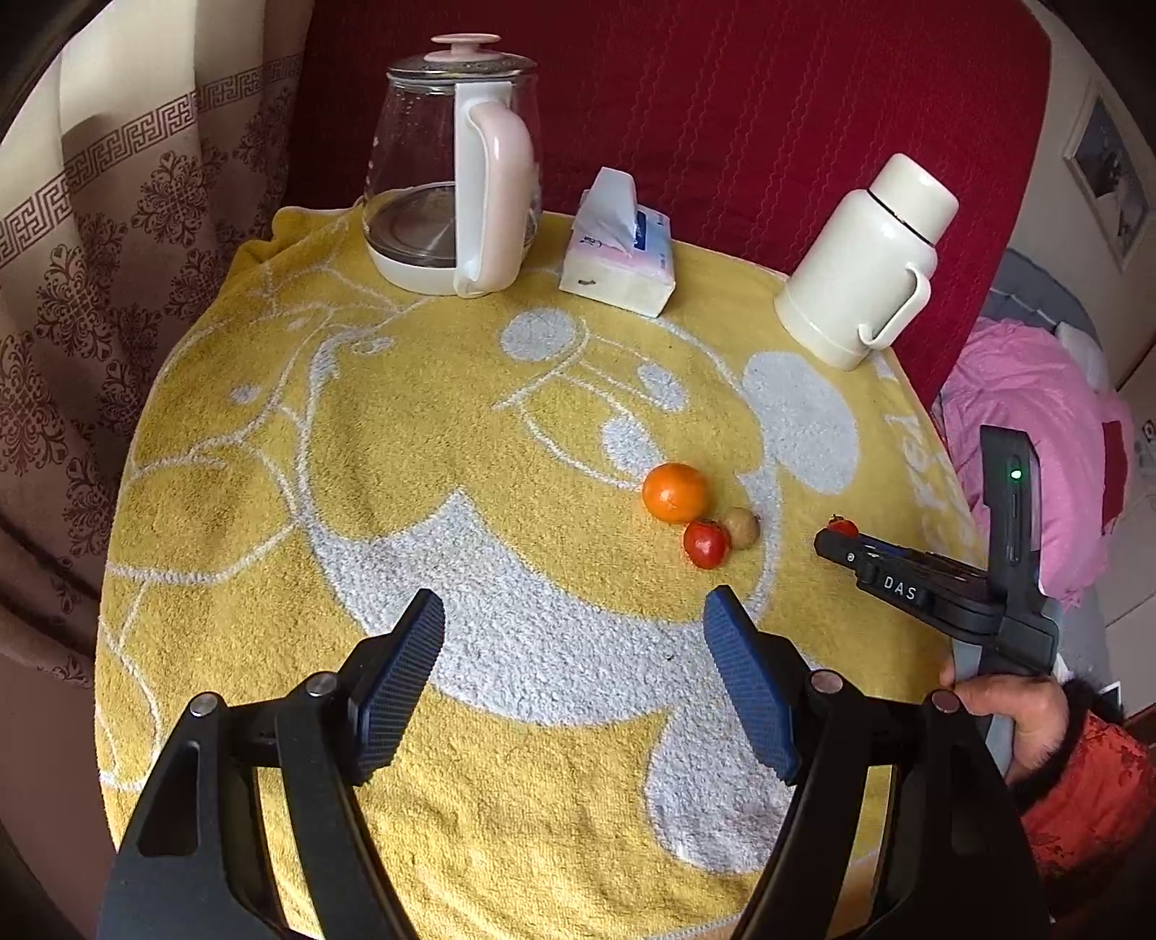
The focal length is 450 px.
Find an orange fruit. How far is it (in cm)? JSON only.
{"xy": [676, 494], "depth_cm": 25.0}
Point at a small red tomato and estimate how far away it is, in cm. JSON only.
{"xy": [704, 540], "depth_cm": 24.8}
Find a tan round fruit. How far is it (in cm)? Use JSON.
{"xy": [736, 520], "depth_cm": 25.9}
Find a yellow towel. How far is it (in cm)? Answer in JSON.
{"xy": [343, 442], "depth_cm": 24.0}
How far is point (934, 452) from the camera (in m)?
0.407
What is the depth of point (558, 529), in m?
0.253
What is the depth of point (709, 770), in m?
0.199
